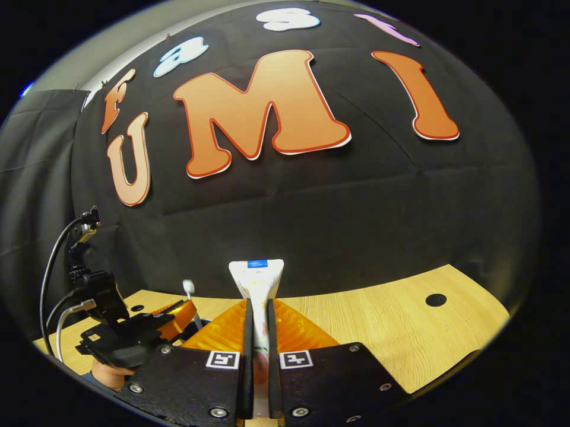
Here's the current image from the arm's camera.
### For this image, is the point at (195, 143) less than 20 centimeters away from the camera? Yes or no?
no

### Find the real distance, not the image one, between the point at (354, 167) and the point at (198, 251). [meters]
approx. 0.422 meters

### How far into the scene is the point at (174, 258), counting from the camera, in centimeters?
approx. 46.5 centimeters

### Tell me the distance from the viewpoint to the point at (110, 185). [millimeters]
approx. 459 millimeters

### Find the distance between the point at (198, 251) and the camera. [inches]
approx. 17.3 inches

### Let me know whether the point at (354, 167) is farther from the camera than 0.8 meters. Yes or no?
no

